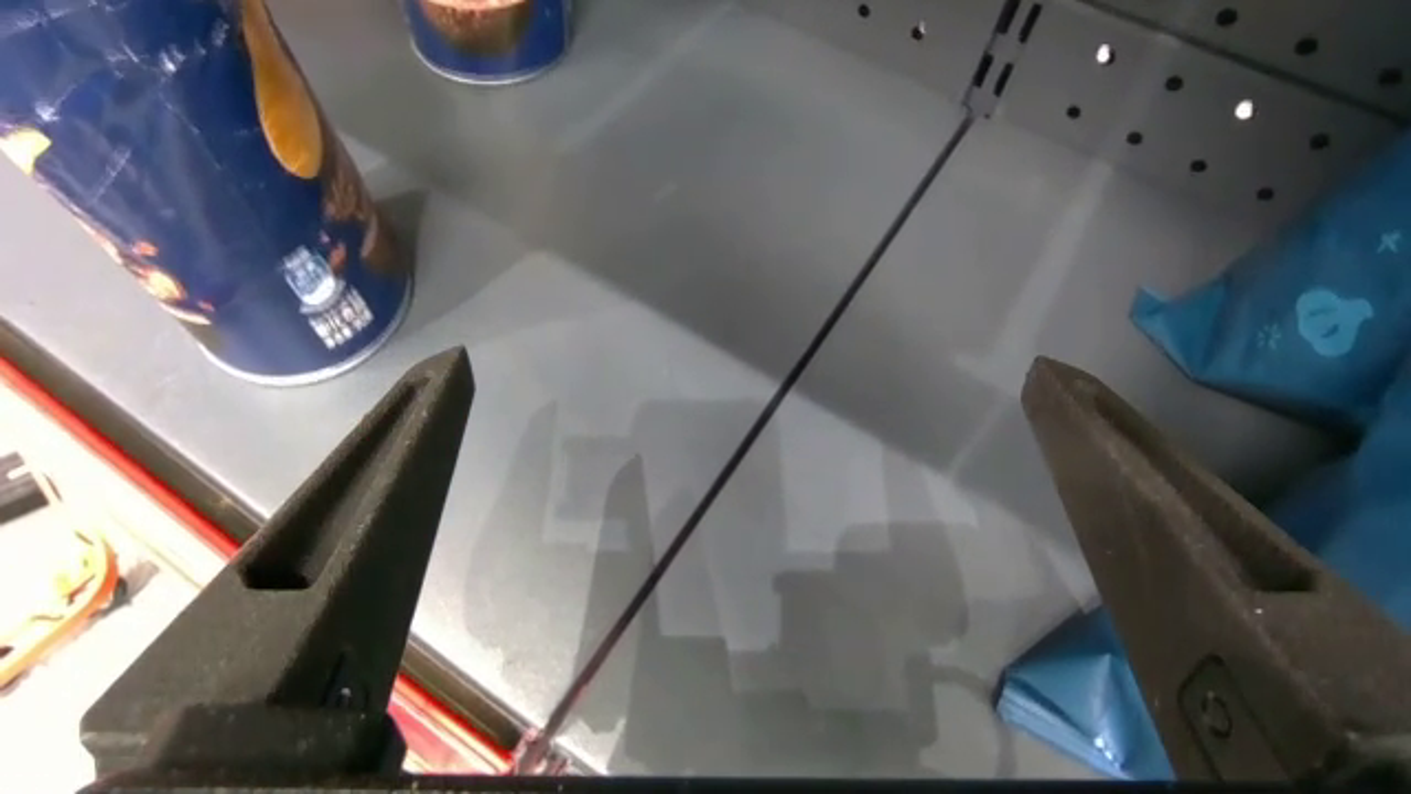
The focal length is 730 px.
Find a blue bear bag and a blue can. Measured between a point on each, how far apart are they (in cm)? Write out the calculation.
Blue bear bag: at (1286, 334), depth ≈ 23.0 cm
Blue can: at (164, 124), depth ≈ 14.9 cm
Difference in the image plane ≈ 29.6 cm
Depth difference = 23.0 - 14.9 = 8.1 cm
Total distance = √(difference in the image plane² + depth difference²) = √(29.6² + 8.1²) = 30.7 cm
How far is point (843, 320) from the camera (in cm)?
26.8
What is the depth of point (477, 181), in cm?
29.0
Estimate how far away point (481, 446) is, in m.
0.233
